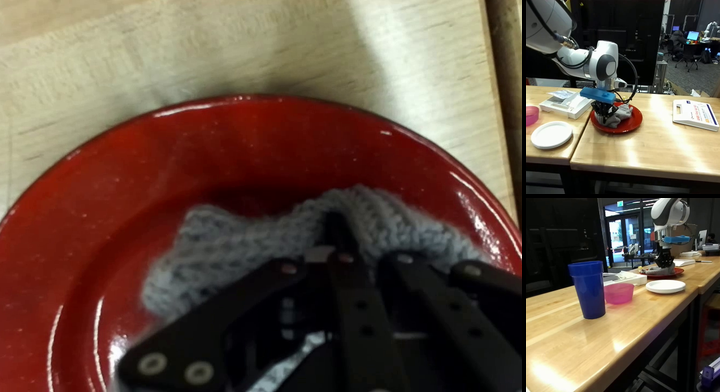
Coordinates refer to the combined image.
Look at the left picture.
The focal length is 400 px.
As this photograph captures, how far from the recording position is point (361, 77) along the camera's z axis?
0.550 ft

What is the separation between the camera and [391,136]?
0.488 feet

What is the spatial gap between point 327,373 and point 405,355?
0.062 feet

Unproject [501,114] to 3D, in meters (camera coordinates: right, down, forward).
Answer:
(0.107, -0.036, 0.172)

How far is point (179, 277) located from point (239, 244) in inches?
0.98

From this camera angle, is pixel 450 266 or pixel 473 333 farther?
pixel 450 266

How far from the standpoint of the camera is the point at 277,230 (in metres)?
0.15

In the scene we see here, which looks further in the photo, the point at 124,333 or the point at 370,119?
the point at 124,333

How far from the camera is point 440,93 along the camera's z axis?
6.65 inches

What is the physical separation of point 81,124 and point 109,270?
6.4 cm

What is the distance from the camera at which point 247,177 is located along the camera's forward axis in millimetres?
164

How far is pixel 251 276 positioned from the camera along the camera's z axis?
0.12 metres

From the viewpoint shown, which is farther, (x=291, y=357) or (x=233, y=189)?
(x=233, y=189)

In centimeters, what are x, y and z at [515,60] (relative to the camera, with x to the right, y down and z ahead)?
(11.0, -5.9, 16.8)

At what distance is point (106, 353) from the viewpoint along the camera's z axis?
0.633ft

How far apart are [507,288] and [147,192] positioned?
0.429 feet

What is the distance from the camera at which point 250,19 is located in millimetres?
163
